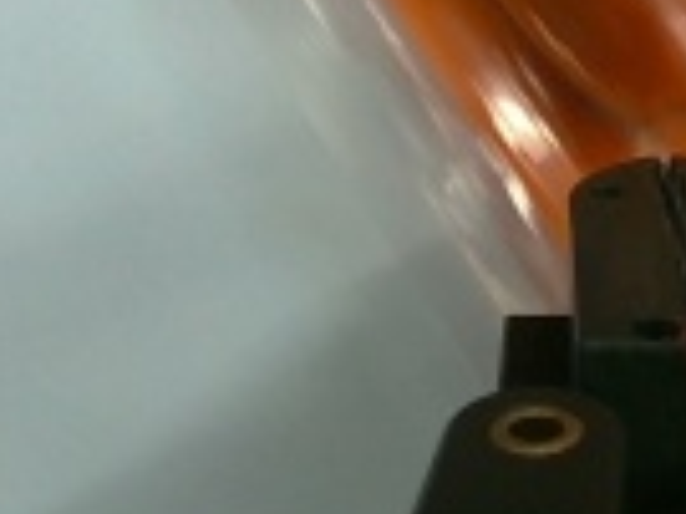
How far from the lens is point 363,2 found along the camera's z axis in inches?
4.91

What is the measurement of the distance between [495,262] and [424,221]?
0.01m

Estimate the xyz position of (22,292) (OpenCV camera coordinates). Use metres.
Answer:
(-0.033, 0.004, 0.127)

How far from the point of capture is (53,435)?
121 mm

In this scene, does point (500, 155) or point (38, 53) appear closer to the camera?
point (500, 155)

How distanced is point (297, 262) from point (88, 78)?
34 millimetres

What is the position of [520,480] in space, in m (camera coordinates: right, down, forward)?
(0.010, 0.013, 0.064)

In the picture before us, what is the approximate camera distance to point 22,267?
12.8 centimetres

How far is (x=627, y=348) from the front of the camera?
73 millimetres

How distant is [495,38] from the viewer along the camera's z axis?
0.11 metres

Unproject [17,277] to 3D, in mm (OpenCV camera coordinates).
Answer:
(-34, 2, 127)

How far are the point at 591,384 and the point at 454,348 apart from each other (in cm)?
4.0

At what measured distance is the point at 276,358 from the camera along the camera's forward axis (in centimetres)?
12.2

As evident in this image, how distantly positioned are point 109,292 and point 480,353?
1.67 inches

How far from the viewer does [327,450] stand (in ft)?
0.39

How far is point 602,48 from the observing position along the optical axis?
10.7 cm

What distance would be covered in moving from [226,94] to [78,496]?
4.7 centimetres

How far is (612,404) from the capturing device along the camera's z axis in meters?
0.07
